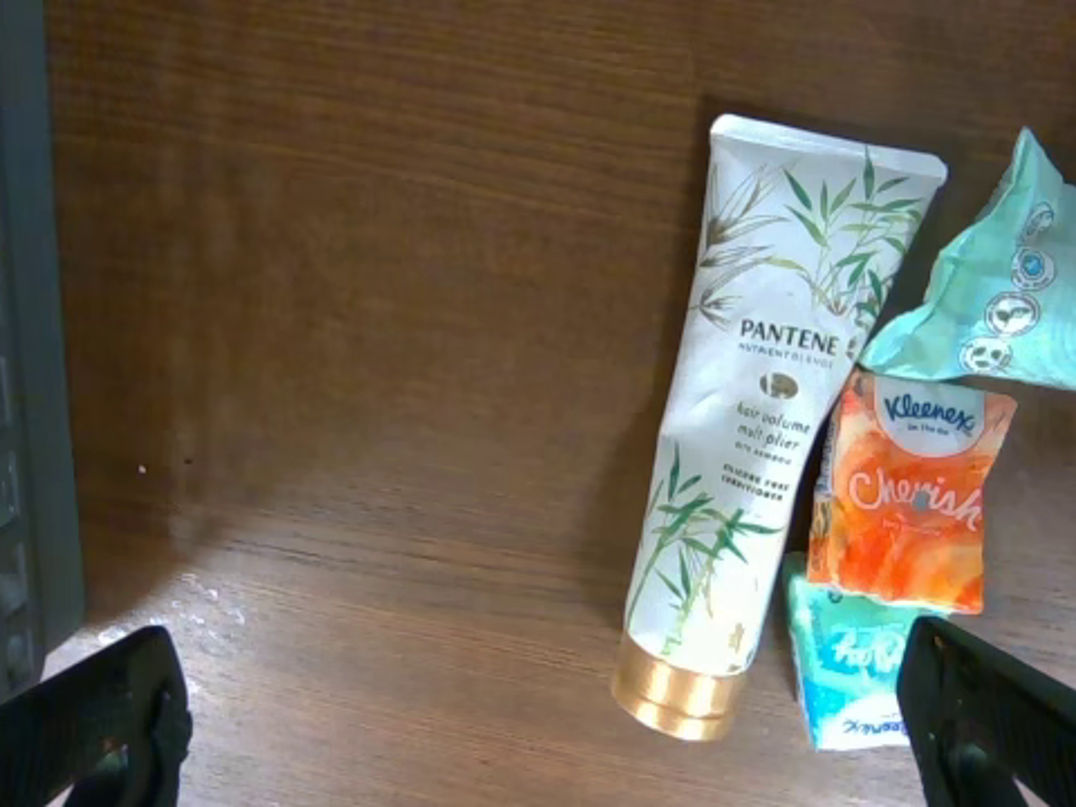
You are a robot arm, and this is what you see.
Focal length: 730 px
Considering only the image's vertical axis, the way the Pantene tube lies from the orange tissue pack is up.
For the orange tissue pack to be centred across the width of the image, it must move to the left.
